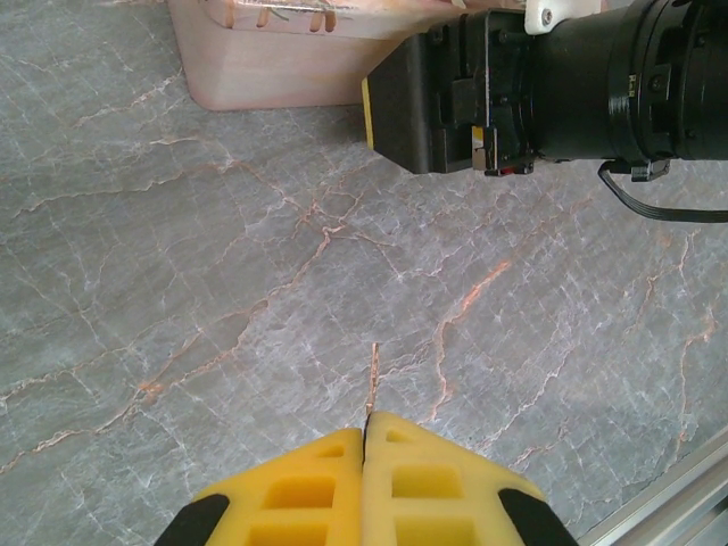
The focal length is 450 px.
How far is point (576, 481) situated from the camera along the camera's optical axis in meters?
0.31

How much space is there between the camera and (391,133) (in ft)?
0.71

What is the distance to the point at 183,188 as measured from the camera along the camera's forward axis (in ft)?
0.77

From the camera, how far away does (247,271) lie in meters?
0.24

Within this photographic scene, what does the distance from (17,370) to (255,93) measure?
0.17 m

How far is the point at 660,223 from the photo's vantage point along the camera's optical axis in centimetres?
39.5

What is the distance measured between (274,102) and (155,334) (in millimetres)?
139

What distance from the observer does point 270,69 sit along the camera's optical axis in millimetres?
213

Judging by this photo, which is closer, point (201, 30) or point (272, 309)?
point (201, 30)

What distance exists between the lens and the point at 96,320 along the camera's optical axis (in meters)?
0.21

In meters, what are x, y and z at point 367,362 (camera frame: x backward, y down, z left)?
(-0.259, 0.051, -0.005)

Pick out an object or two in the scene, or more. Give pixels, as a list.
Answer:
- key (372, 381)

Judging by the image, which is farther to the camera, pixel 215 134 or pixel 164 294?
pixel 215 134

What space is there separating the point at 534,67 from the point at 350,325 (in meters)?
0.16

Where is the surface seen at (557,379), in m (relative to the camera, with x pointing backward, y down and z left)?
(-0.315, 0.074, -0.141)

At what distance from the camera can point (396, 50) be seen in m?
0.20

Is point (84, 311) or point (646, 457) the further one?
point (646, 457)

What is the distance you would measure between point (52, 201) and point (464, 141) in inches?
7.63
